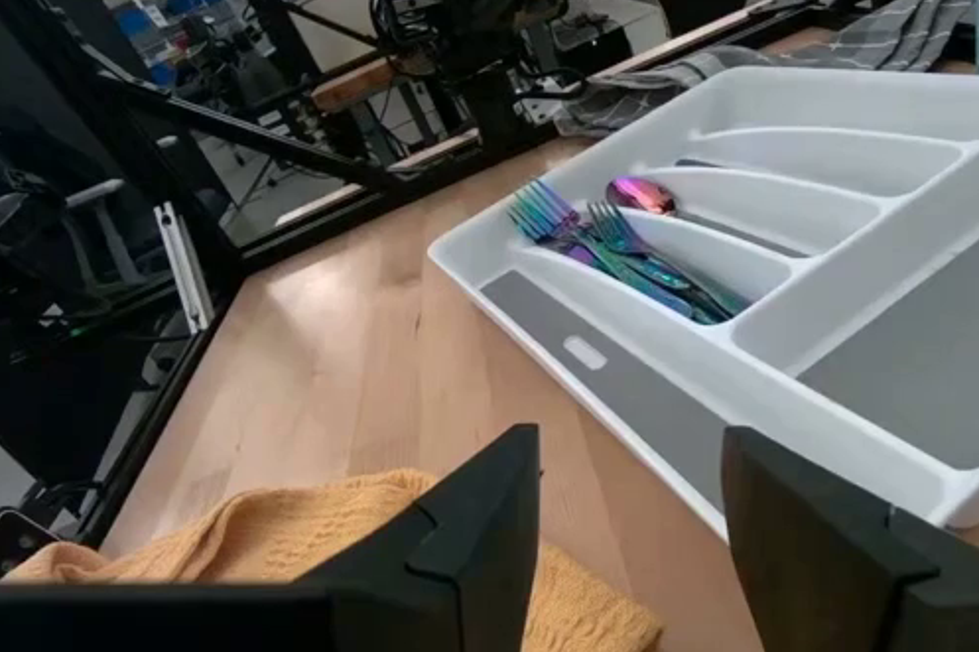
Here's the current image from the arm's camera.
end effector lateral offset to the fork located at (544, 217) (cm):
4 left
fingertip plane to the fork located at (544, 217) (cm):
40
